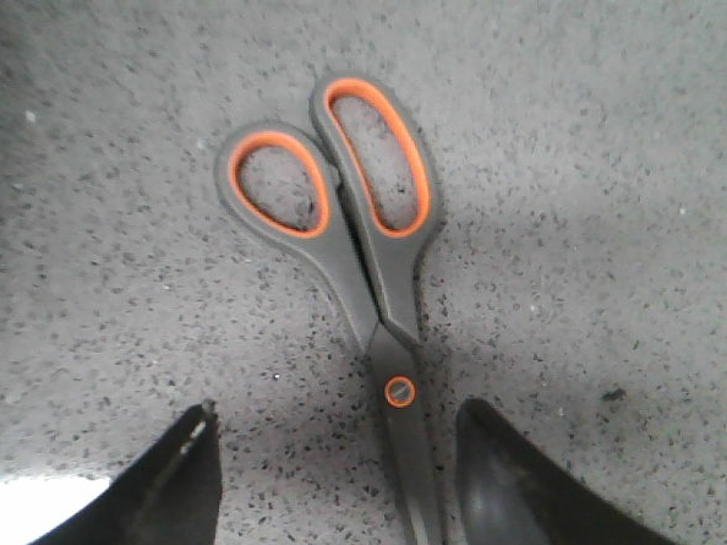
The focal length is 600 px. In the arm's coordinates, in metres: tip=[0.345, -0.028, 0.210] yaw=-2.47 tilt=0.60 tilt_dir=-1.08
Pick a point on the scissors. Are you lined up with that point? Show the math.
Scissors: pixel (377, 300)
Where the gripper would land if it went straight down: (310, 434)
Error right in the picture ≈ 0.025 m
Error up in the picture ≈ 0.046 m
Picture right, in the arm's axes = (cos(yaw), sin(yaw)) = (cos(-2.47), sin(-2.47)) = (-0.783, -0.622)
Picture up, in the arm's axes = (-sin(yaw), cos(yaw)) = (0.622, -0.783)
Move = error right × picture right + error up × picture up = 0.025 × (-0.783, -0.622) + 0.046 × (0.622, -0.783) = (0.009, -0.052) m
Goal = tip + move = (0.345, -0.028) + (0.009, -0.052) = (0.354, -0.080) m
Length of the move = √(0.009² + (-0.052)²) = 0.053 m
Lined up (within 0.02 m)? 0.053 ≥ 0.02, so no
